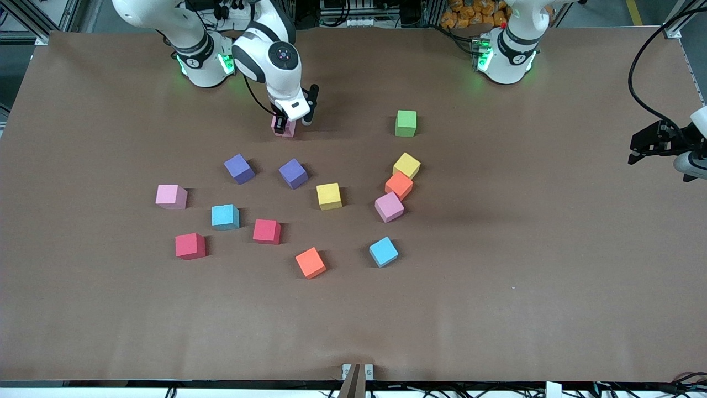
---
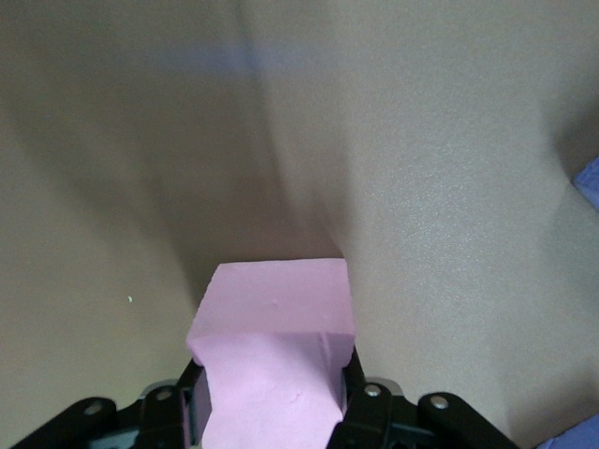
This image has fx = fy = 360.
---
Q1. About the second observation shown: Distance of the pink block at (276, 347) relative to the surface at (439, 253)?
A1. roughly 0.096 m

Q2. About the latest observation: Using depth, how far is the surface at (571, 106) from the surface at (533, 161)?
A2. roughly 0.025 m

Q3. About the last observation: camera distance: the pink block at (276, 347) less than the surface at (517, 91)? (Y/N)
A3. Y

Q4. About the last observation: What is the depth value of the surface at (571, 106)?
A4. roughly 0.149 m

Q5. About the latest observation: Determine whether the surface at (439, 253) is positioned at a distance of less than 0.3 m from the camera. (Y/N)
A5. Y

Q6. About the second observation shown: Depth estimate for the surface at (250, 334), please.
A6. roughly 0.122 m

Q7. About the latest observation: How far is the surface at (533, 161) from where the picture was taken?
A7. roughly 0.158 m

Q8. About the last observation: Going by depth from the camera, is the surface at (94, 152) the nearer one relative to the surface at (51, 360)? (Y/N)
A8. Y

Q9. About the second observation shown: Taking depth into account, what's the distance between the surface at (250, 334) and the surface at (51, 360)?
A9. roughly 0.167 m

